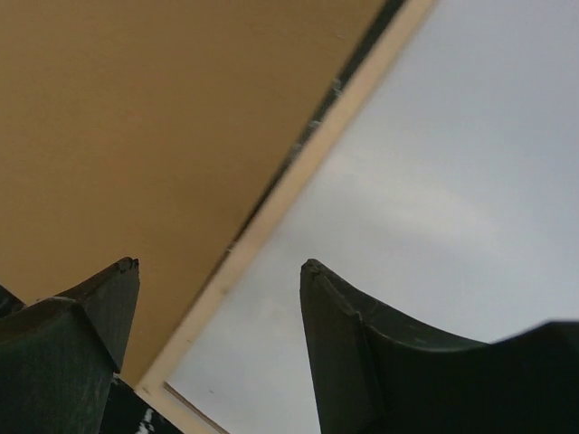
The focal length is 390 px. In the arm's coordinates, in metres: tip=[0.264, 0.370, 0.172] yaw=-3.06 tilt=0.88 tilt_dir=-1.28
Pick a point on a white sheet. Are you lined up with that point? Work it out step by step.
White sheet: pixel (468, 180)
Where the gripper would land if lowered vertically: (271, 241)
Error right in the image ≈ 0.135 m
Error up in the image ≈ 0.043 m
Image right, in the arm's axes = (cos(yaw), sin(yaw)) = (cos(-3.06), sin(-3.06)) = (-0.997, -0.082)
Image up, in the arm's axes = (-sin(yaw), cos(yaw)) = (0.082, -0.997)
Move = error right × image right + error up × image up = 0.135 × (-0.997, -0.082) + 0.043 × (0.082, -0.997) = (-0.131, -0.054) m
Goal = tip + move = (0.264, 0.370) + (-0.131, -0.054) = (0.133, 0.316) m
Length of the move = √((-0.131)² + (-0.054)²) = 0.142 m
Lined up (within 0.02 m)? 0.142 ≥ 0.02, so no
